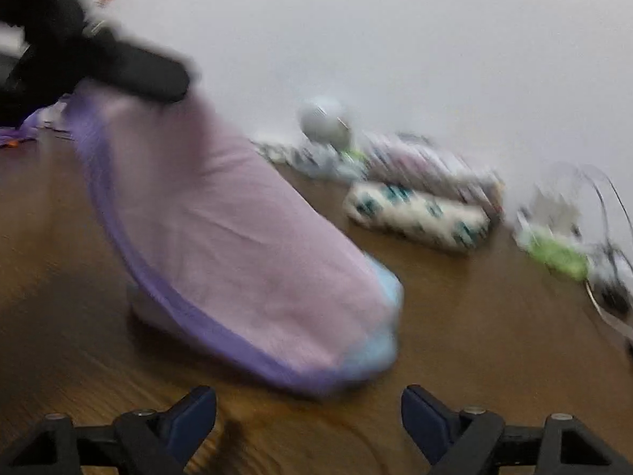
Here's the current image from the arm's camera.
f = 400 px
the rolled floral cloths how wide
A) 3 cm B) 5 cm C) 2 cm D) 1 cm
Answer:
B
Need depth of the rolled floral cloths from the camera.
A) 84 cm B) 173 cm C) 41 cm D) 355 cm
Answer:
C
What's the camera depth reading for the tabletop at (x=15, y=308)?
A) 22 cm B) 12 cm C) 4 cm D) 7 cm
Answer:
A
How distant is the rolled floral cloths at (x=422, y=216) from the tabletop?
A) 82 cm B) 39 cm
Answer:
B
